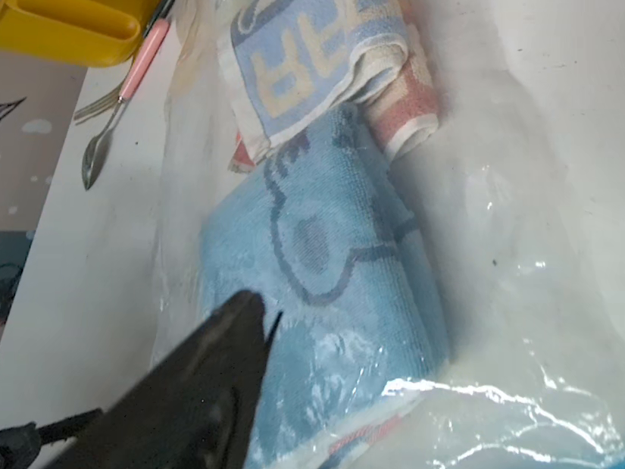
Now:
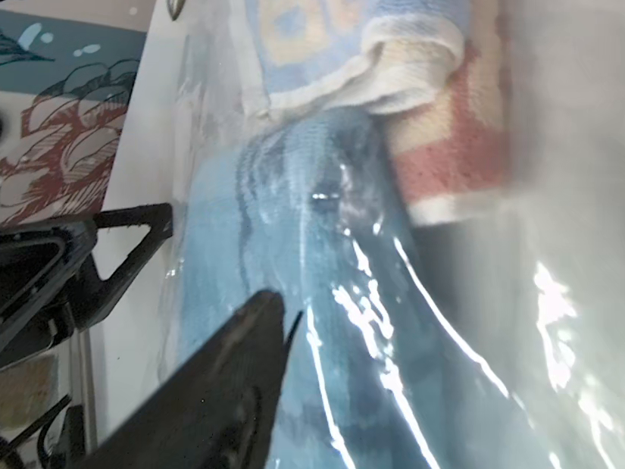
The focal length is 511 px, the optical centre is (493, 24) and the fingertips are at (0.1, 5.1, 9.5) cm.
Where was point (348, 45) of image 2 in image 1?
[331, 80]
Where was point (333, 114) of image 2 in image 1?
[337, 107]
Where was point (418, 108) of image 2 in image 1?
[386, 87]
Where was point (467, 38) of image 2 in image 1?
[408, 46]
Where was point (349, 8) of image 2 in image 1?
[331, 58]
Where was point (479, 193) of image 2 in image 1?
[428, 115]
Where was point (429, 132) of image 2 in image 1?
[395, 96]
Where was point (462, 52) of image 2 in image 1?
[407, 52]
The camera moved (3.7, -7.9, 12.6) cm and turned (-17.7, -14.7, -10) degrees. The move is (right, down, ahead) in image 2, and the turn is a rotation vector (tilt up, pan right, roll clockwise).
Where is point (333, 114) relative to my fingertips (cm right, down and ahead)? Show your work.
Same point in image 1: (337, 107)
Lens distortion: small
Without the rotation = (337, 107) rotated by (17.7, 14.7, 10) degrees = (475, -68)
Parallax in y = -68 - 114 = -182 px
Pixels from centre = -68 - 24 = -92 px
Depth = (focal length * move down - pixels from centre * move ahead) / parallax = (511 * (-7.9) - (-92) * 12.6) / (-182) = (-4036.9 - (-1159.2)) / (-182) = -2877.7 / (-182) = 15.8 cm
Right of the camera ~ -5.0 cm
Down from the camera ~ 2.6 cm
From the fingertips = (right, down, depth) - fingertips = (-5.0, 2.6, 15.8) - (0.1, 5.1, 9.5) = (-5.1, -2.5, 6.3) cm
Between the fingers? no
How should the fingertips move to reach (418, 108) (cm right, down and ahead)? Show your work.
Same point in image 1: (386, 87)
Lens distortion: small
Without the rotation = (386, 87) rotated by (17.7, 14.7, 10) degrees = (523, -80)
Parallax in y = -80 - 108 = -188 px
Pixels from centre = -80 - 24 = -104 px
Depth = (focal length * move down - pixels from centre * move ahead) / parallax = (511 * (-7.9) - (-104) * 12.6) / (-188) = (-4036.9 - (-1310.4)) / (-188) = -2726.5 / (-188) = 14.5 cm
Right of the camera ~ -2.1 cm
Down from the camera ~ 2.2 cm
From the fingertips = (right, down, depth) - fingertips = (-2.1, 2.2, 14.5) - (0.1, 5.1, 9.5) = (-2.2, -2.9, 5.0) cm
Between the fingers? no
